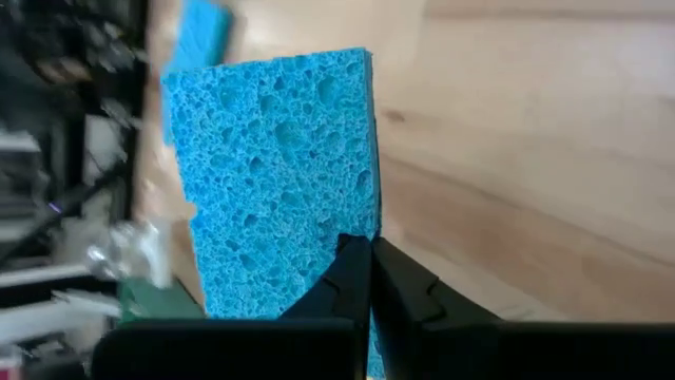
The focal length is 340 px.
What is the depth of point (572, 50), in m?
0.136
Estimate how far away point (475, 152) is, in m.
0.166
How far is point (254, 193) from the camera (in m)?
0.107
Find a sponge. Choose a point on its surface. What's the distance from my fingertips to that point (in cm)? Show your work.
Where the fingertips would meet: pixel (370, 250), depth ≈ 10.9 cm
Sponge: pixel (272, 120), depth ≈ 10.1 cm
Ahead = object depth − fingertip depth = 10.1 − 10.9 = -0.8 cm
Right of the fingertips ≈ -3.0 cm
Down from the fingertips ≈ -3.9 cm
Distance = √(ahead² + right² + down²) = √((-0.8)² + (-3.0)² + (-3.9)²) = 5.0 cm
